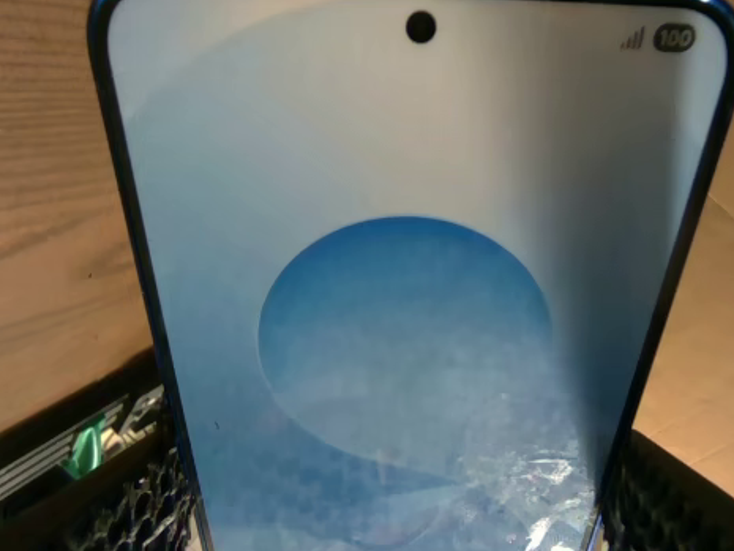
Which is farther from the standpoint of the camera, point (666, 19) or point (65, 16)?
point (65, 16)

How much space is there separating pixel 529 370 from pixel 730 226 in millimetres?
824

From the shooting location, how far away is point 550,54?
0.195ft

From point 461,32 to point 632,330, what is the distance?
0.049 m

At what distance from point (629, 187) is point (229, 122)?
5.2cm

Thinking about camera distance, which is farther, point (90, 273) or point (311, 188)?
point (90, 273)

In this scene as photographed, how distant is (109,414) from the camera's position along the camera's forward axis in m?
0.423

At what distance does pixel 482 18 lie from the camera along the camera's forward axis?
0.058 metres

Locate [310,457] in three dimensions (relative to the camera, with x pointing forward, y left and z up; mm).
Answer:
(88, 9, -31)

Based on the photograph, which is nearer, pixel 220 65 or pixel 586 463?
pixel 220 65

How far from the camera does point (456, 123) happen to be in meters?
0.064

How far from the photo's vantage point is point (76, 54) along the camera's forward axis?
0.179m

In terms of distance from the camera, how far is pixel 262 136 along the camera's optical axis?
0.066 metres

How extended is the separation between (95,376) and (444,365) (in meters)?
0.394

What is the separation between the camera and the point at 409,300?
76 millimetres

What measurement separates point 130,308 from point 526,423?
0.335 m

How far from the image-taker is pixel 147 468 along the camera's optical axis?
79 millimetres

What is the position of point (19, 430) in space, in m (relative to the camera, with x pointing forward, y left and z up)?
(0.368, 0.238, -0.106)

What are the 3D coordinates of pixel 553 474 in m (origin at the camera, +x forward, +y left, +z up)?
(0.087, -0.032, -0.035)

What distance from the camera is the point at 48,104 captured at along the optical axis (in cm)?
18.6

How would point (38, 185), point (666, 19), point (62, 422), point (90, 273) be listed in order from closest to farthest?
point (666, 19) → point (38, 185) → point (90, 273) → point (62, 422)

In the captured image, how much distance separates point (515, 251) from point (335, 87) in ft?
0.108

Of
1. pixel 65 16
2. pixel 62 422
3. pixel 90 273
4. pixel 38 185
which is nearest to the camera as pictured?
pixel 65 16
